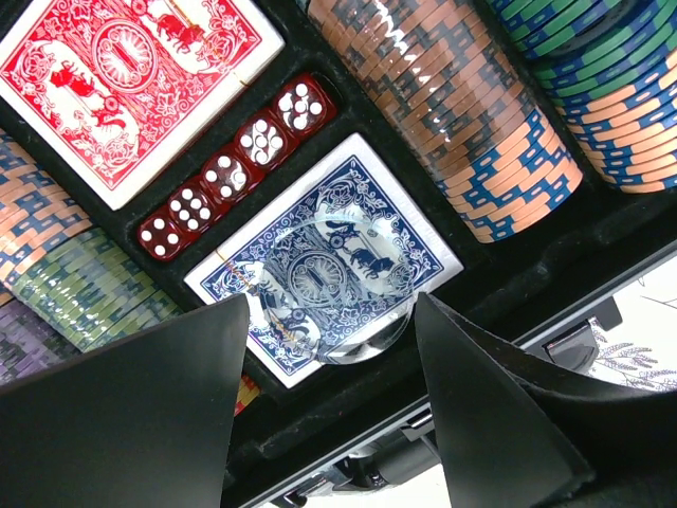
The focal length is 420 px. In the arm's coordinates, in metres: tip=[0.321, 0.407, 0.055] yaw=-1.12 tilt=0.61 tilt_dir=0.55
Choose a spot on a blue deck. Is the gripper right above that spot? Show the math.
Blue deck: at (349, 227)
Spot straight below the gripper: (333, 292)
Offset right in the picture ≈ 0.006 m
Offset up in the picture ≈ 0.027 m
Picture right, in the arm's axes = (cos(yaw), sin(yaw)) = (cos(-1.12), sin(-1.12)) = (0.436, -0.900)
Picture up, in the arm's axes = (-sin(yaw), cos(yaw)) = (0.900, 0.436)
Move = offset right × picture right + offset up × picture up = 0.006 × (0.436, -0.900) + 0.027 × (0.900, 0.436) = (0.027, 0.006) m
Target = tip + move = (0.321, 0.407) + (0.027, 0.006) = (0.348, 0.413) m
Length of the move = √(0.027² + 0.006²) = 0.028 m
Lined up (within 0.02 m)? 0.028 ≥ 0.02, so no
